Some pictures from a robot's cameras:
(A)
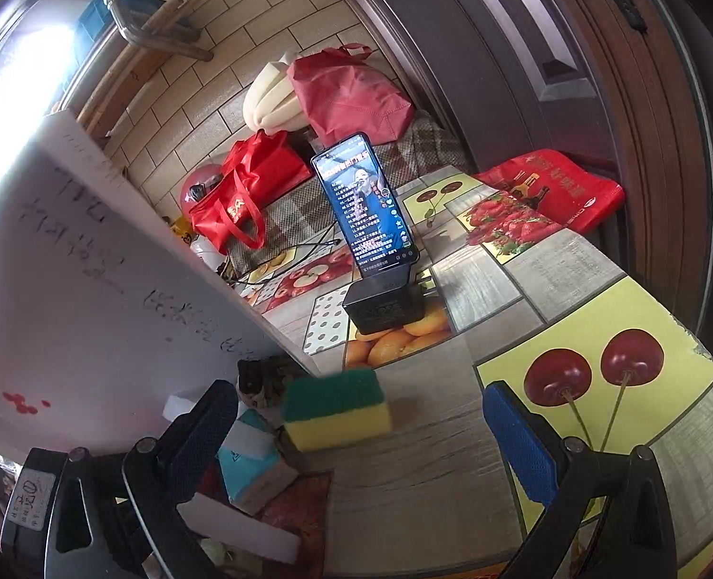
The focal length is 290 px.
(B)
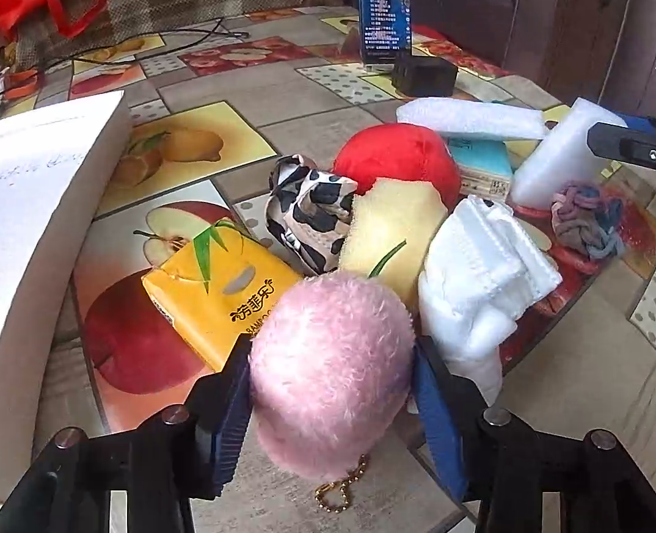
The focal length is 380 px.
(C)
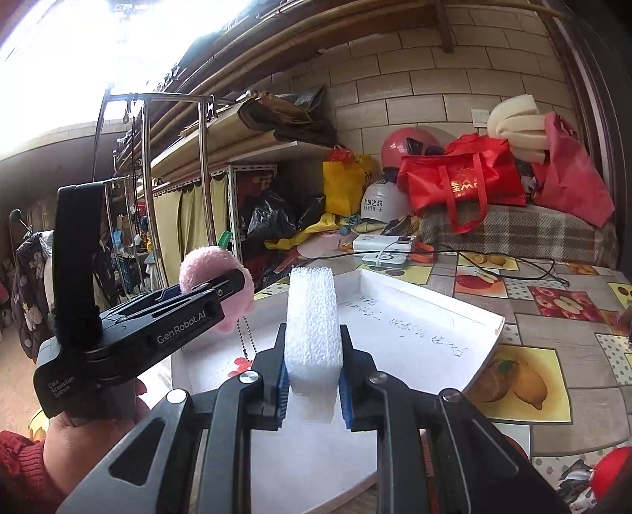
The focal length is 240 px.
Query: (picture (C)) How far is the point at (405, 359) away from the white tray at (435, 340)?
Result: 5.2 cm.
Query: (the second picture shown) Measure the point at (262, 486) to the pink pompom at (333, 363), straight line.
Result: 6.9 cm.
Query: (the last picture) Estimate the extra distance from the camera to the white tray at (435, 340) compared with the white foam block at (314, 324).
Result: 16.1 cm.
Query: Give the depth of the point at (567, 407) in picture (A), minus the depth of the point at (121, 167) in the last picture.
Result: -199.6 cm.
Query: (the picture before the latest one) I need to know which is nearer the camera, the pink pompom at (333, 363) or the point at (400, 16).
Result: The pink pompom at (333, 363).
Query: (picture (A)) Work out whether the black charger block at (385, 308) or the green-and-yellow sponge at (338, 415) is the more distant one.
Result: The black charger block.
